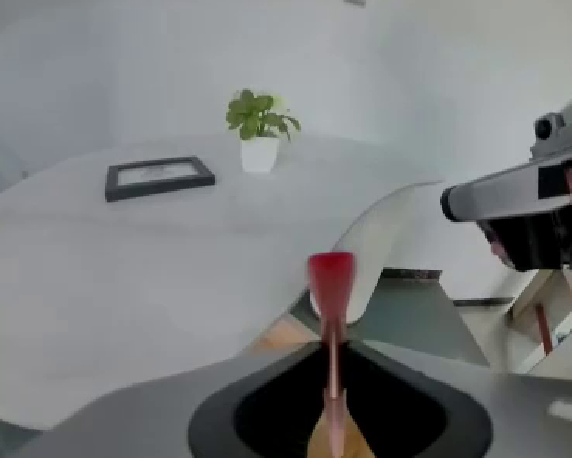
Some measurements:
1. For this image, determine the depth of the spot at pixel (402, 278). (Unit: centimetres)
It's roughly 136.6 cm from the lens.
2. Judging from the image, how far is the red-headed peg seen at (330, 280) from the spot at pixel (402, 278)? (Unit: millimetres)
About 1486 mm.
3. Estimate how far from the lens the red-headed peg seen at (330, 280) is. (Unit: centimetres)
Somewhere near 10.3 cm.
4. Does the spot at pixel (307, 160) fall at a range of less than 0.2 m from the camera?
no
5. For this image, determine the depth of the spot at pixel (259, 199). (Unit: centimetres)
The spot at pixel (259, 199) sits about 34.0 cm away.
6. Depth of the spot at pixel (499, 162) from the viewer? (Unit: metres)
Estimated at 0.911 m.
